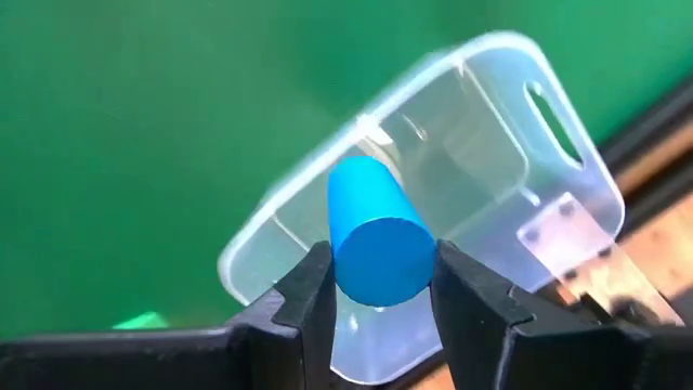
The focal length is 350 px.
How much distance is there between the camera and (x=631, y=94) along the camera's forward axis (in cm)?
24.6

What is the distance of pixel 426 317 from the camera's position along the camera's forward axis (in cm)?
26.2

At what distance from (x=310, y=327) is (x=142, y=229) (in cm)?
25.7

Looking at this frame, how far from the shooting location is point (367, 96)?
238 mm

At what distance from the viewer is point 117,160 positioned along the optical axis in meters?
0.248

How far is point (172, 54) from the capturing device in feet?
0.725

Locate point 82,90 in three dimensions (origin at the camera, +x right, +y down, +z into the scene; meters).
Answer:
(-0.175, -0.069, 0.227)

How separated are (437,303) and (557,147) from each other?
0.701 ft

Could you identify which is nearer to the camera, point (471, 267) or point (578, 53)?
point (471, 267)

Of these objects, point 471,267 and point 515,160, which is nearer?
point 471,267

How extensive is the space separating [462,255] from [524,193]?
0.204 m

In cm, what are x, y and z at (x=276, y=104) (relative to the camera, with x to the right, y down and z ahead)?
(-5.1, -6.3, 23.7)

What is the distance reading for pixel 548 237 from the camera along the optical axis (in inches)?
10.44

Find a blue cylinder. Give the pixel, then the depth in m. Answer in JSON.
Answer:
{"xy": [368, 211], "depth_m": 0.099}

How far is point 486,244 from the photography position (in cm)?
27.5

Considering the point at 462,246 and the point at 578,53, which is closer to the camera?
the point at 578,53

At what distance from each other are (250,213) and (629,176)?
0.935ft

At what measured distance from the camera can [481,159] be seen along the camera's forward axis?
0.258 metres
